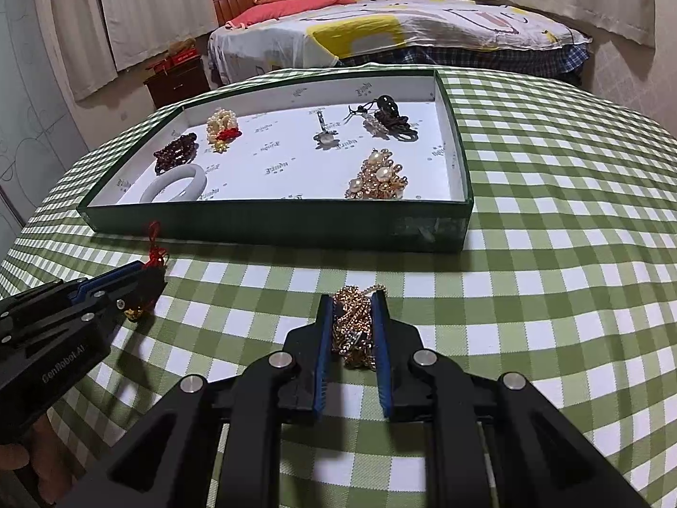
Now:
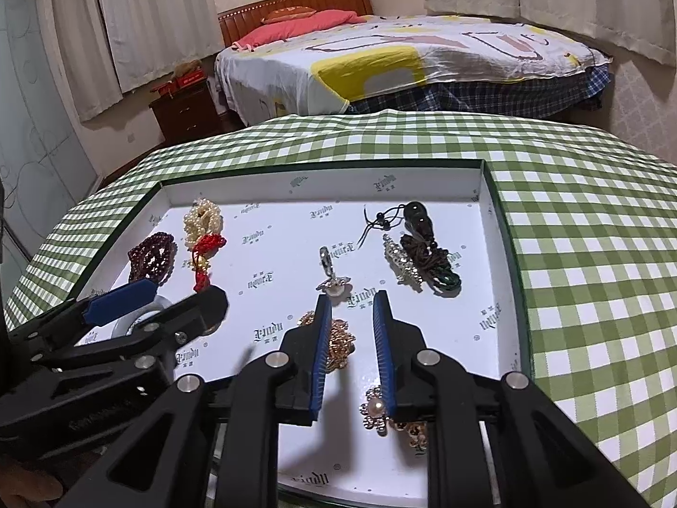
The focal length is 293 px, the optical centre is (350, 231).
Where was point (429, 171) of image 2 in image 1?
[395, 78]
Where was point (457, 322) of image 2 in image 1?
[415, 153]
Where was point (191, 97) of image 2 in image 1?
[185, 74]
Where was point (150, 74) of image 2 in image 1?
[144, 53]
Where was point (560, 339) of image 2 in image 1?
[498, 166]
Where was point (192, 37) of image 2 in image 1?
[185, 18]
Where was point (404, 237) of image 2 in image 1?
[376, 112]
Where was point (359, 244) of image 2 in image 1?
[344, 122]
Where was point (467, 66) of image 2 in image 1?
[443, 34]
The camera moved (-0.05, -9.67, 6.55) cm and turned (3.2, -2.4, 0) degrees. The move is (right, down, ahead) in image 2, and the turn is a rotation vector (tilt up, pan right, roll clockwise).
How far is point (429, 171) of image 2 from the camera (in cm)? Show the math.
Match in image 1: (395, 78)
Lens distortion: too large to triangulate
Depth ≈ 21.0 cm
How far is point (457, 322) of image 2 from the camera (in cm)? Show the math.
Match in image 1: (415, 153)
Lens distortion: too large to triangulate
Depth ≈ 14.6 cm
